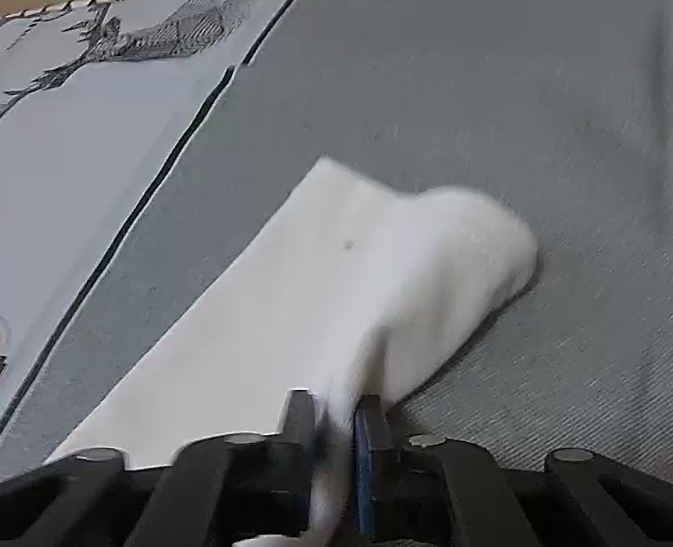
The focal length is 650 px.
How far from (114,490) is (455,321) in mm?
102

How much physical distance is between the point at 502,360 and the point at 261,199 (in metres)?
0.12

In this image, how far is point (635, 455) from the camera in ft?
0.48

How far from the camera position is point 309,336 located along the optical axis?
171mm

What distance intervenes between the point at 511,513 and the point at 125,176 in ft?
0.84

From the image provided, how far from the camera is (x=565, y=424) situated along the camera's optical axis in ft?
0.52

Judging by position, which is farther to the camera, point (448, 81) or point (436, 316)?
point (448, 81)

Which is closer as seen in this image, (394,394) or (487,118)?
(394,394)

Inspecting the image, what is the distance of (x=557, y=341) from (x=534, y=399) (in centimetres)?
1.9

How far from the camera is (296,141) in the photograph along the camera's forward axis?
0.27m

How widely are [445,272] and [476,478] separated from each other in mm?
82

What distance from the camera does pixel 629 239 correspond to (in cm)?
19.0

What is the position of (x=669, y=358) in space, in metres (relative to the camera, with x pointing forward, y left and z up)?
(0.160, -0.087, -0.023)

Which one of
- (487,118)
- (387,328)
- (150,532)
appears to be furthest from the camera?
(487,118)

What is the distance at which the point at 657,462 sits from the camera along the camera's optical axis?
5.63 inches

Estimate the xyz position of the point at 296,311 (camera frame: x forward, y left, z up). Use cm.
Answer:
(17.9, 1.1, -1.0)

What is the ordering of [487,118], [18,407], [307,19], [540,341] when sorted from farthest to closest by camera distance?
[307,19]
[487,118]
[18,407]
[540,341]

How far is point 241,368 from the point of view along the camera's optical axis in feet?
0.56

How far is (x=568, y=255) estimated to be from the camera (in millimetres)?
193

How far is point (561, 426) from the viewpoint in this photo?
6.22 inches

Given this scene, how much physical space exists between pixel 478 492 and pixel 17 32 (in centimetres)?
54.2

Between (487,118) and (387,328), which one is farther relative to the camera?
(487,118)

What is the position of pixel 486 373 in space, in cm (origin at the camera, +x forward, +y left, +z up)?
(16.9, -3.8, -2.6)
